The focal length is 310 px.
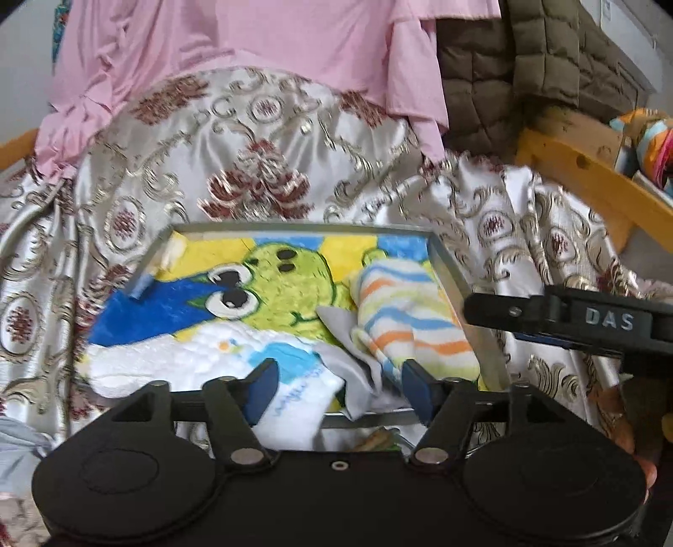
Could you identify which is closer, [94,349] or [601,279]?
[94,349]

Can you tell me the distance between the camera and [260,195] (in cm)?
44.8

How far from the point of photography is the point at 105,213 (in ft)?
1.12

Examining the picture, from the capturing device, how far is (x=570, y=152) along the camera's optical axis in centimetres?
41.5

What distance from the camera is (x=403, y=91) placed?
1.774 ft

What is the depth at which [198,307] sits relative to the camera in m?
0.30

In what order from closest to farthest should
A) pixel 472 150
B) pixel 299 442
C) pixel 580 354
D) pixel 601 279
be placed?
1. pixel 299 442
2. pixel 580 354
3. pixel 601 279
4. pixel 472 150

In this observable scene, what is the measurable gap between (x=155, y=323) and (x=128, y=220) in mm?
182

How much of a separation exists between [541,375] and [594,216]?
27.9 cm

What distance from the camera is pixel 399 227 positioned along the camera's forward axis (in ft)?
1.32

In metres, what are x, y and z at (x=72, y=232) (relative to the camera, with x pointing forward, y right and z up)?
(0.302, -0.359, 0.077)

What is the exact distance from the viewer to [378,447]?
0.18m

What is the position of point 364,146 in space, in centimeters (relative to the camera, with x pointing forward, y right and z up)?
(48.2, 3.9, 23.7)

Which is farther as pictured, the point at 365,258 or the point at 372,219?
the point at 372,219

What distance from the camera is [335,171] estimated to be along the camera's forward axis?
0.46 metres

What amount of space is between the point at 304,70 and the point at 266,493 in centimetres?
89.7

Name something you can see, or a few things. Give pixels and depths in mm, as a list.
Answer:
- patterned satin cover (252, 168): 433 mm
- tray (454, 274): 338 mm

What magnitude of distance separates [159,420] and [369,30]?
0.95 m
